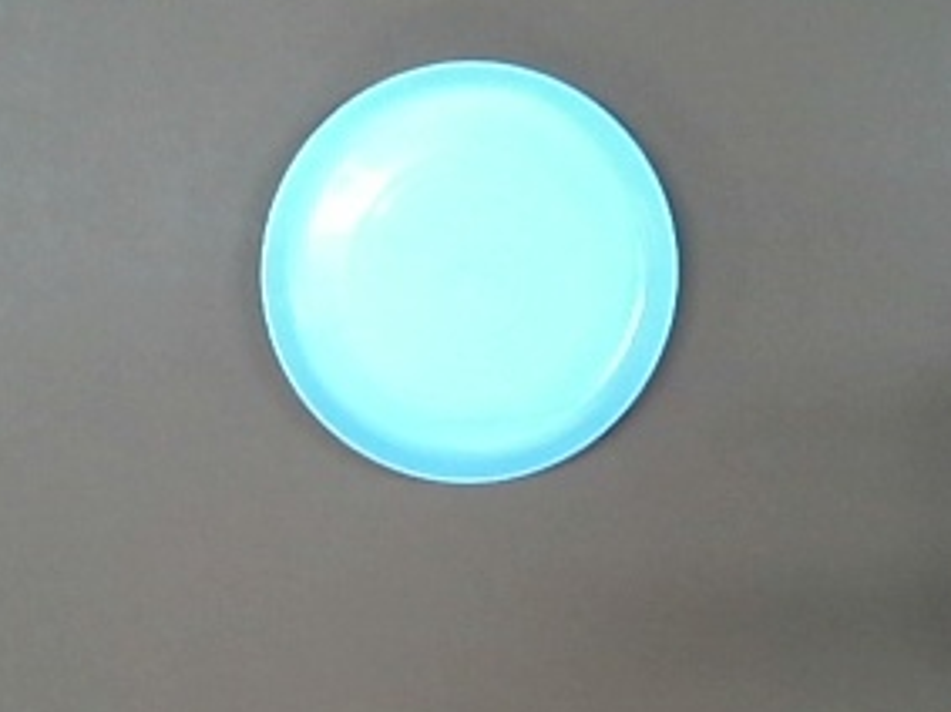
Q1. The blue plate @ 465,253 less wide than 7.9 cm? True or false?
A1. False.

